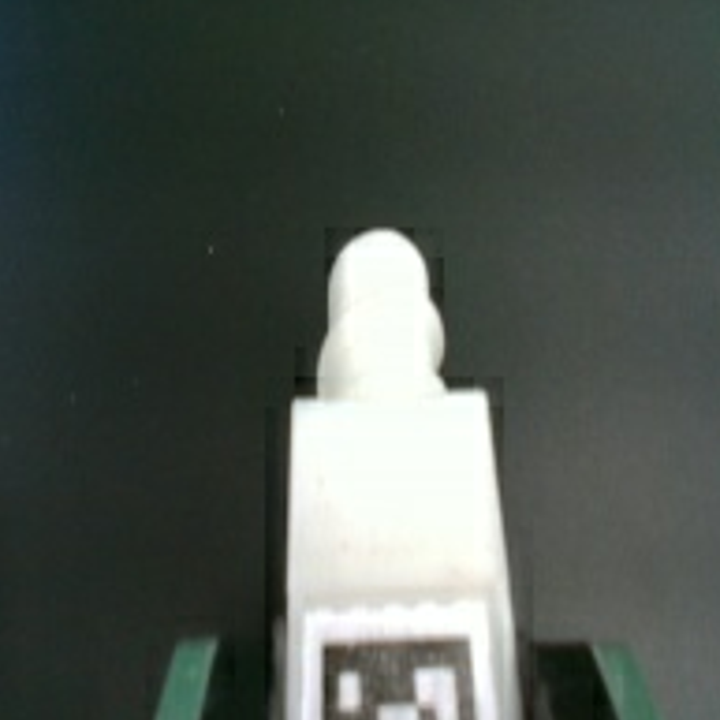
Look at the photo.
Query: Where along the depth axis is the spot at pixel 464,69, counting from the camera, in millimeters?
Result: Roughly 168 mm.
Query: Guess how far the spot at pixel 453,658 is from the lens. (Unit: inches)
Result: Its depth is about 2.7 in.
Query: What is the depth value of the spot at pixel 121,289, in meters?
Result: The camera is 0.139 m from the spot at pixel 121,289.
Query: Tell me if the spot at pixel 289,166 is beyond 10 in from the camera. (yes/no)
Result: no
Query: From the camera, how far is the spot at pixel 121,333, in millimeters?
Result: Close to 134 mm.
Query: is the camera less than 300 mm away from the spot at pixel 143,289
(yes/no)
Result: yes
